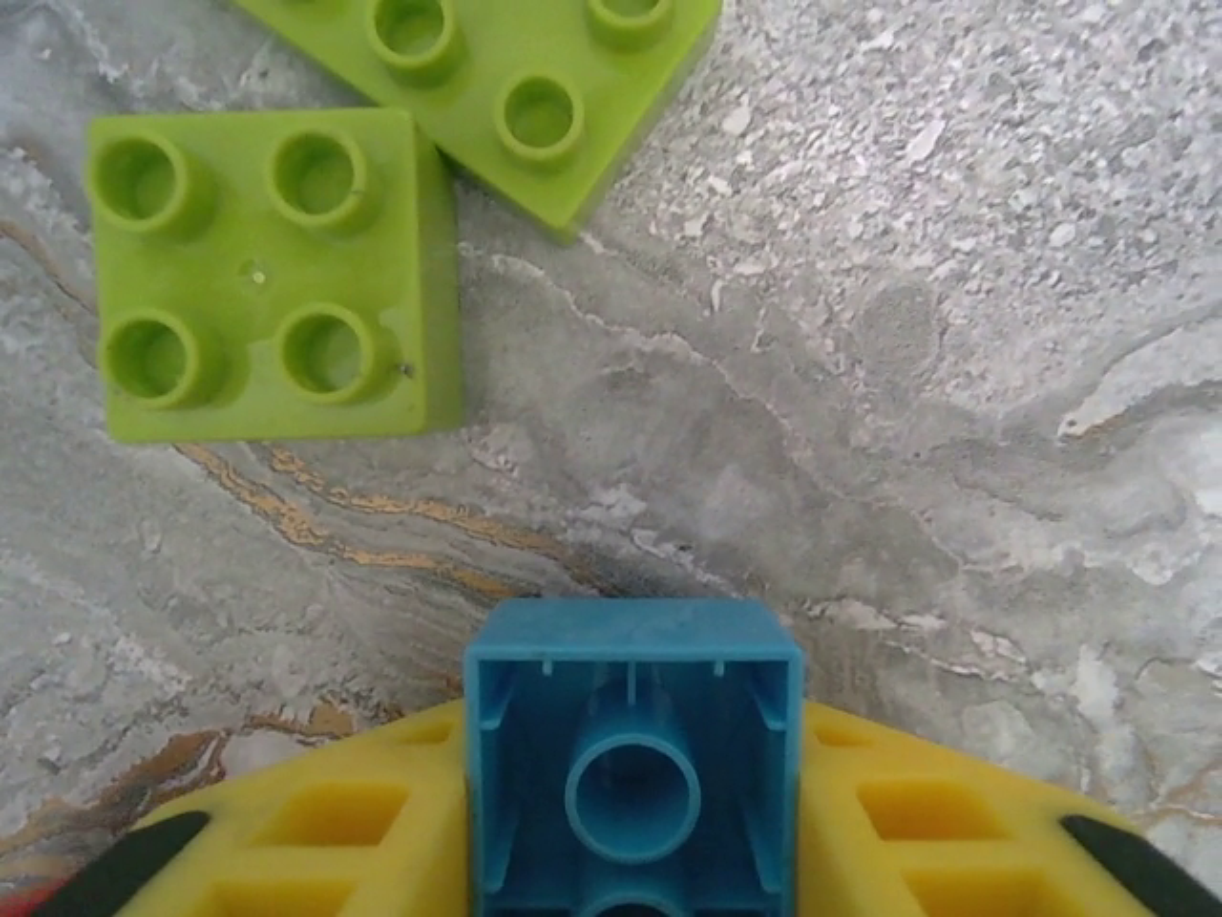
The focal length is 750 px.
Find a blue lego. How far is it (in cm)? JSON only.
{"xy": [634, 725], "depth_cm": 7.2}
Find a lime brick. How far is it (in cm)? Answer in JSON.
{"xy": [277, 272], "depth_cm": 7.2}
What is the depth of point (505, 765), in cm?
7.8
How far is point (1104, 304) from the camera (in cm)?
9.2
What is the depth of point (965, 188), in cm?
9.1
